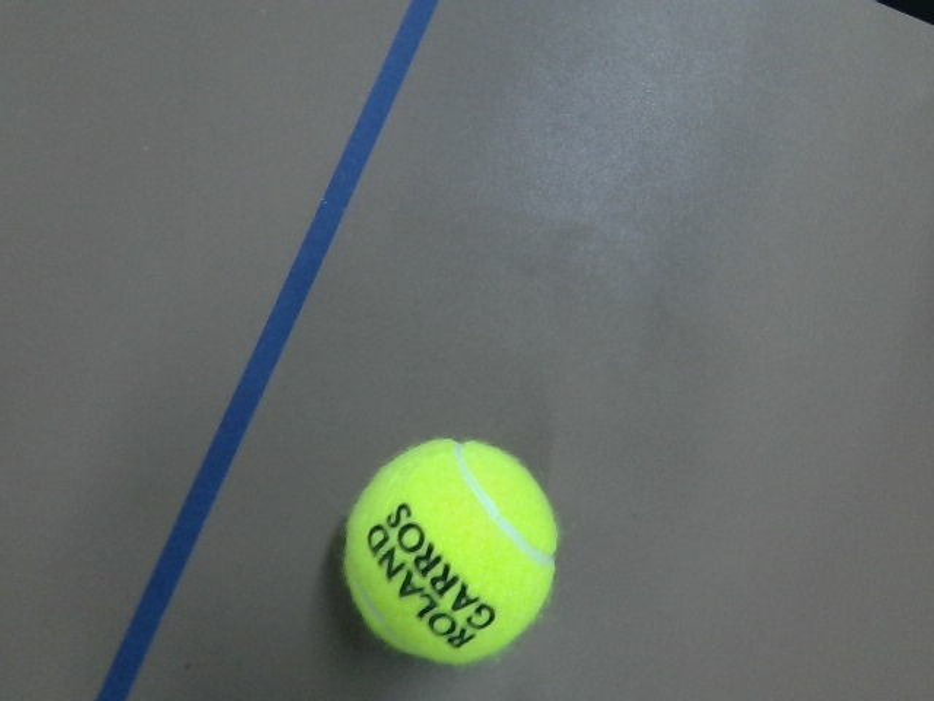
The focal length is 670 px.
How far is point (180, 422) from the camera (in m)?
0.256
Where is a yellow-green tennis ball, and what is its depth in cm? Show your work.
Location: (453, 529)
Edge pixels: (440, 662), (460, 443)
Apparent size = sqrt((460 - 440)^2 + (662 - 443)^2) = 220 px
Actual size: about 6.6 cm
Distance from the camera = focal length * actual size / apparent size = 670 * 6.6 / 220 = 20.1 cm
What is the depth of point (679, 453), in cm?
26.5
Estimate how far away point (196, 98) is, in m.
0.267
